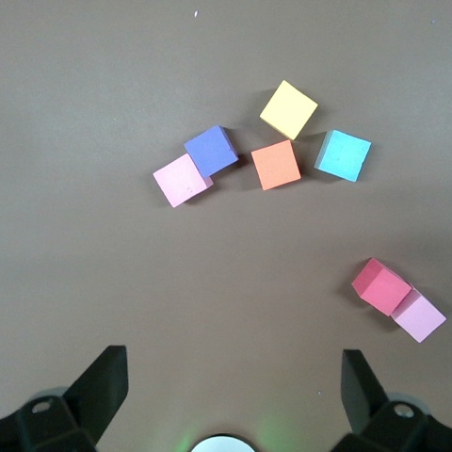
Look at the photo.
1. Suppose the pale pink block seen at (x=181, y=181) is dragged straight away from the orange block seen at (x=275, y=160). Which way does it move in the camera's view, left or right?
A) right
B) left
B
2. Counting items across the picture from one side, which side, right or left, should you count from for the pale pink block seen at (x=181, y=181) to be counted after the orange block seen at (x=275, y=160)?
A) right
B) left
A
